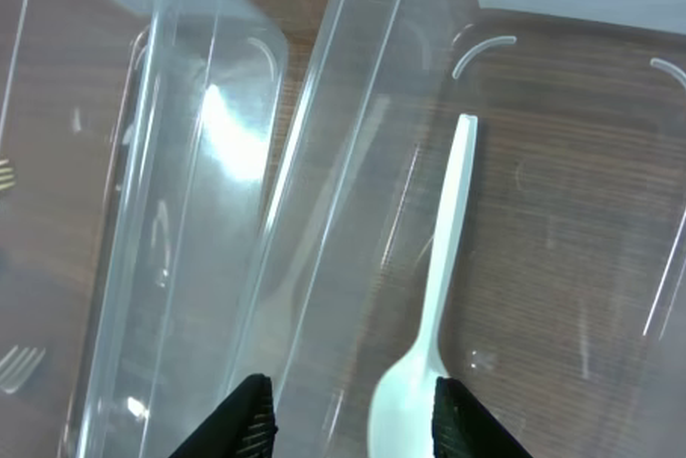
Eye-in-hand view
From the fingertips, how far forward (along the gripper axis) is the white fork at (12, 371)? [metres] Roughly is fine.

0.18

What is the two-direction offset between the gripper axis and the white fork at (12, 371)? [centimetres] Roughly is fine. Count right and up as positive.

(-22, -15)

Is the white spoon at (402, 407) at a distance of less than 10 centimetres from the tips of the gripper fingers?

no

